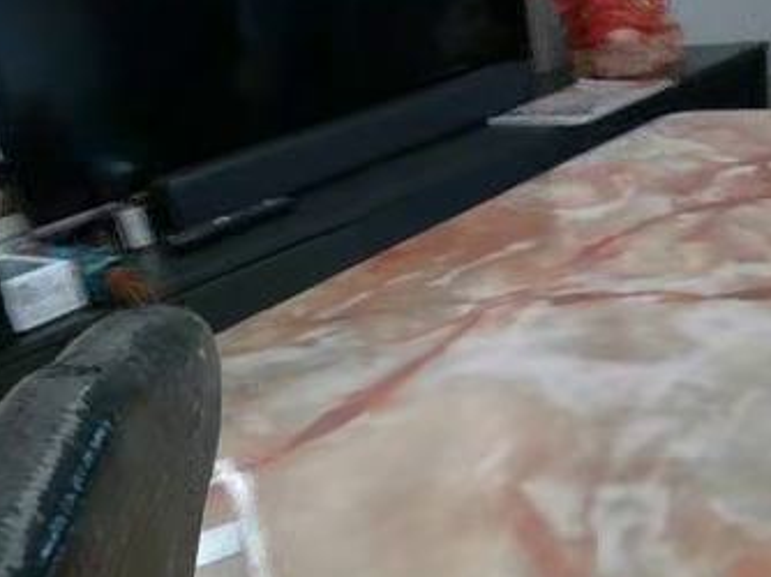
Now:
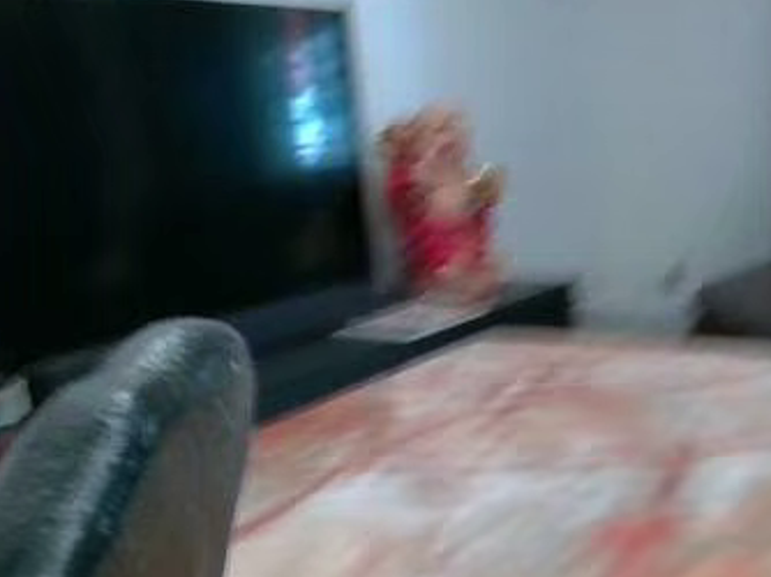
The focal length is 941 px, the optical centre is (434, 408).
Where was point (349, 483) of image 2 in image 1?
[504, 325]
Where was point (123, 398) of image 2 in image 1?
on the gripper
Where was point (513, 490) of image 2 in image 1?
[747, 331]
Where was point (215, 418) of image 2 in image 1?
on the gripper
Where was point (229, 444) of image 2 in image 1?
on the gripper
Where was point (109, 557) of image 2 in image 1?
on the gripper
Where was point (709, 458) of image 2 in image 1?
out of view
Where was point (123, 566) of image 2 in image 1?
on the gripper
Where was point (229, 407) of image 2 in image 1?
on the gripper
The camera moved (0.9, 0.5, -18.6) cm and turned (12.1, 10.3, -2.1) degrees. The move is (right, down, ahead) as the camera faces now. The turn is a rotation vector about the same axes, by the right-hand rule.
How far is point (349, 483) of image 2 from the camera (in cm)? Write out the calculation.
In image 1: (504, 325)
Lens distortion: small
Corrected for the turn = (504, 325) rotated by (-12.1, -10.3, 2.1) degrees = (333, 525)
Parallax in y = 525 − 483 = 42 px
Pixels from centre = 525 − 408 = 117 px
Depth = (focal length × move down − pixels from centre × move ahead) / parallax = (941 × 0.5 − 117 × (-18.6)) / 42 = (470.5 − (-2176.2)) / 42 = 2646.7 / 42 = 63.0 cm
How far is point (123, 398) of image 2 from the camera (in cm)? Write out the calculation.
In image 1: it moves with the camera, so can't triangulate
Estimated depth ≈ 7.2 cm
